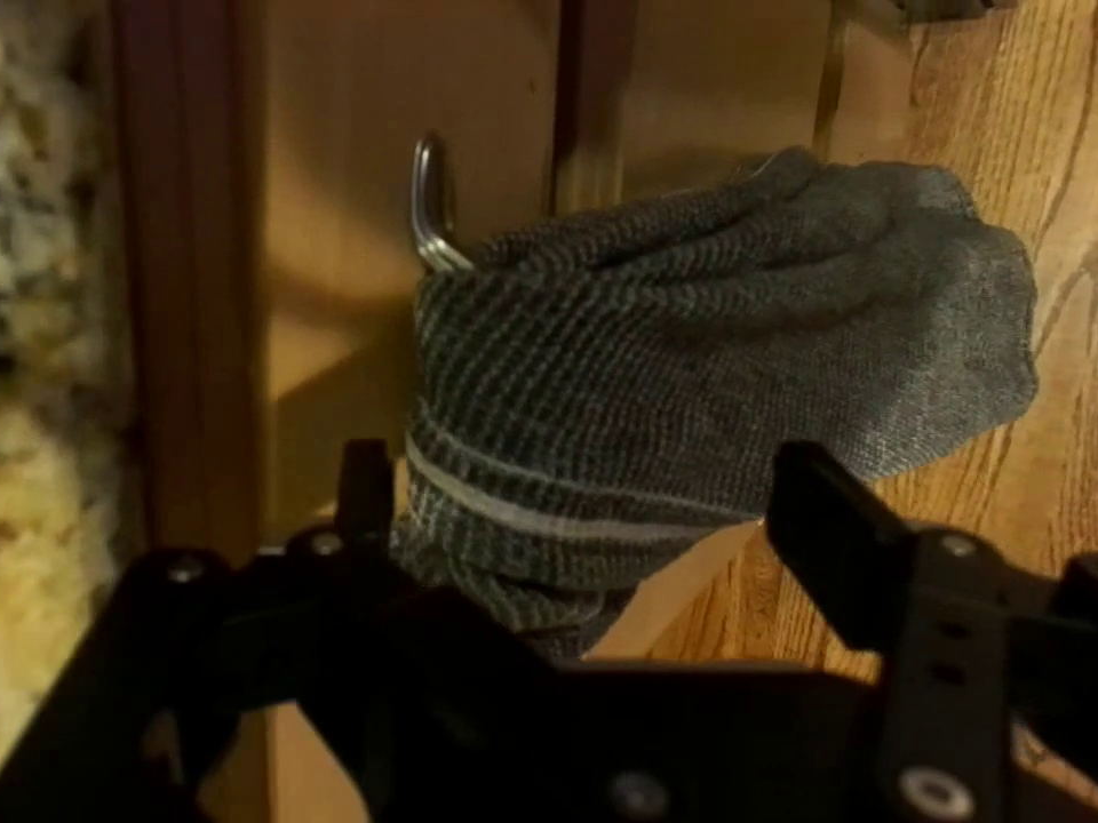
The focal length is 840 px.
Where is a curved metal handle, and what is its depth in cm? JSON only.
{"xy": [431, 224], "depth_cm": 18.8}
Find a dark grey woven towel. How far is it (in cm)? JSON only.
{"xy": [681, 329], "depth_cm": 20.2}
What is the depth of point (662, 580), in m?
0.369
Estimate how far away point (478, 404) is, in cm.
17.9
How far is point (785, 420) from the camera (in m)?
0.242
